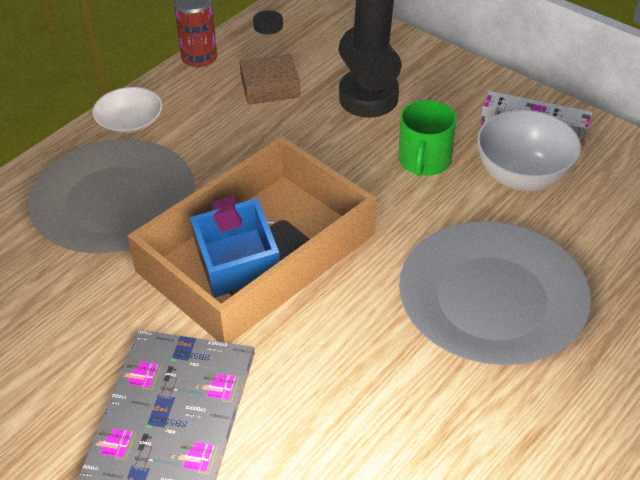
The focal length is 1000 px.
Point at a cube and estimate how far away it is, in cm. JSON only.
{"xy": [226, 214], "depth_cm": 142.2}
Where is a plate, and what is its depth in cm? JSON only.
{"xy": [495, 293], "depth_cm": 142.3}
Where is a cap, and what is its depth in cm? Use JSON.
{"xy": [268, 22], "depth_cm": 187.4}
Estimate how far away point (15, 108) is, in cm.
293.4
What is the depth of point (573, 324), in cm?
136.3
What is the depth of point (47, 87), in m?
3.000
